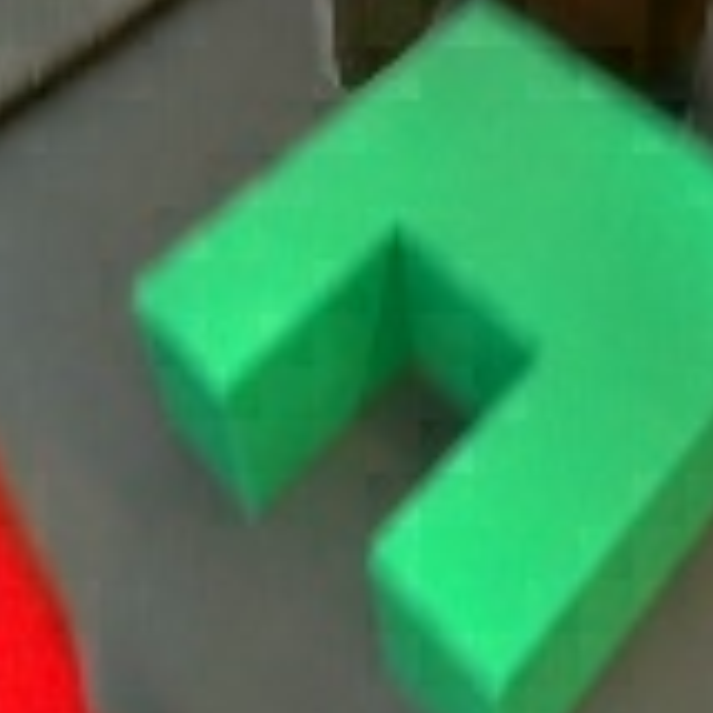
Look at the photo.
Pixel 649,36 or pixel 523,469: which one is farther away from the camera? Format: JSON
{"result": "pixel 649,36"}
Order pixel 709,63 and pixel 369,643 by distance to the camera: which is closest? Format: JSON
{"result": "pixel 369,643"}
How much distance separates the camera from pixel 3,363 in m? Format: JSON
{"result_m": 0.252}
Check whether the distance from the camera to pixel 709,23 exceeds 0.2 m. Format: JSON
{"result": true}
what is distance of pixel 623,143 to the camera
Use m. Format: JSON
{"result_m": 0.219}
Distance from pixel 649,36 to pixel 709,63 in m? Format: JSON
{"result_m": 0.022}
